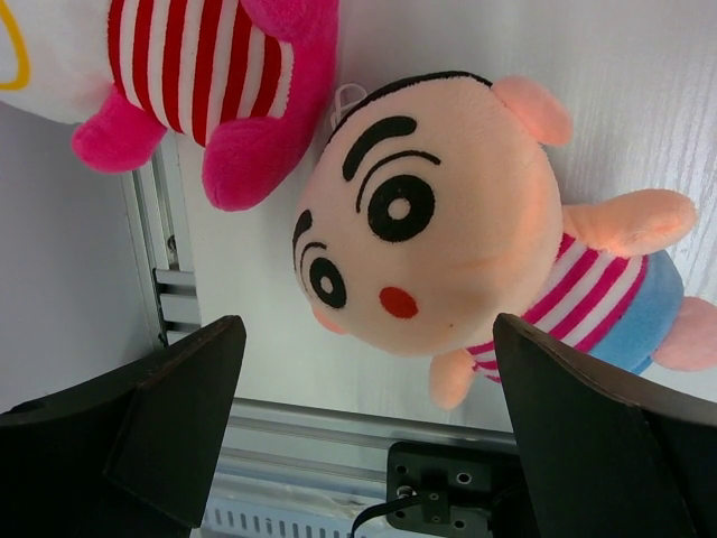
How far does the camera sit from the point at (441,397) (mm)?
211 mm.
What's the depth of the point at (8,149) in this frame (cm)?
23.7 cm.
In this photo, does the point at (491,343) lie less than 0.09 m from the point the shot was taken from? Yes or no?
No.
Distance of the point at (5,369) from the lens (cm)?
24.8 cm.
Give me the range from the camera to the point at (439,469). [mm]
286 mm.
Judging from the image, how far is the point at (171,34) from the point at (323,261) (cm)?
10.6 cm.
